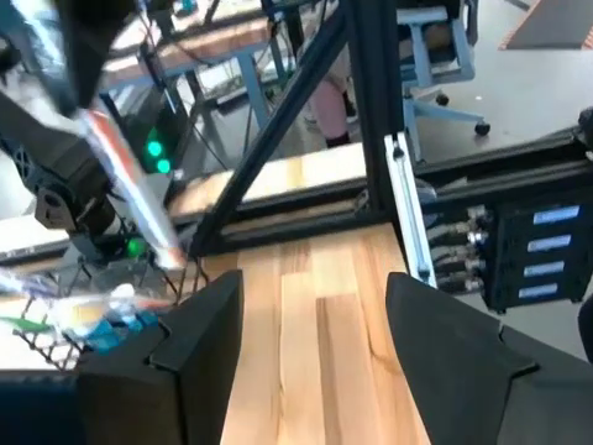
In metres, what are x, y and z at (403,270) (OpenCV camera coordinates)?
(0.106, 0.047, 0.403)

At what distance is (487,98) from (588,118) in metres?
2.04

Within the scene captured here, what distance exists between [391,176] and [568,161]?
21.5cm

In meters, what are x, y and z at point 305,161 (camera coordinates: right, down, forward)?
(0.013, -0.090, 0.594)

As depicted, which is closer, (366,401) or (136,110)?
(366,401)

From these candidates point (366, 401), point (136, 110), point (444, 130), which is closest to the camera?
point (366, 401)

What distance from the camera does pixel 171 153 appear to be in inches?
74.76

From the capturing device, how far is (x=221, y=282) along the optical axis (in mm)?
96

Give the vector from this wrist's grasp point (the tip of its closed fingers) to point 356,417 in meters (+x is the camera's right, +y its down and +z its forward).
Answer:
(0.041, 0.129, 0.197)

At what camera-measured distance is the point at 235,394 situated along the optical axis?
0.34 meters

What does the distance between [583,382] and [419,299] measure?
4.1cm

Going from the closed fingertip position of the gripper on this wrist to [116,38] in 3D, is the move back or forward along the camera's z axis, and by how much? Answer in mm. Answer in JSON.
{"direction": "forward", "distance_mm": 116}

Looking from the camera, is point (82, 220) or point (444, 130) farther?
point (444, 130)

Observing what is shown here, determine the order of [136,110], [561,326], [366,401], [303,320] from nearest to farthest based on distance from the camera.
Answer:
[366,401]
[303,320]
[561,326]
[136,110]

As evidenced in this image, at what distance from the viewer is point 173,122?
77.17 inches

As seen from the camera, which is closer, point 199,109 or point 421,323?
point 421,323

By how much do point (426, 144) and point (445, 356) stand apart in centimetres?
211.7

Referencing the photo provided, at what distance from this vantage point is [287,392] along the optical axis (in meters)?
0.33

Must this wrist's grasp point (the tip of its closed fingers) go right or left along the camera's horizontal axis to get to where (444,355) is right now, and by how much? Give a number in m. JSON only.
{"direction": "right", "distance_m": 0.022}

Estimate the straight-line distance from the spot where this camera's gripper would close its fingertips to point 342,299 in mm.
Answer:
290

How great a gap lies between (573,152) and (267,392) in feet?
1.36

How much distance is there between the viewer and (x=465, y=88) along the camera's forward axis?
2.40 meters

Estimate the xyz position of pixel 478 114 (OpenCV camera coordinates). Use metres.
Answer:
(0.957, -0.569, 2.145)

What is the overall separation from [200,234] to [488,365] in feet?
1.38

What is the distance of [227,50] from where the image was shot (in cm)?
122.1

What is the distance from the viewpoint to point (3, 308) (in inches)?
12.19

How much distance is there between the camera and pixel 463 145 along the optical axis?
1.98m
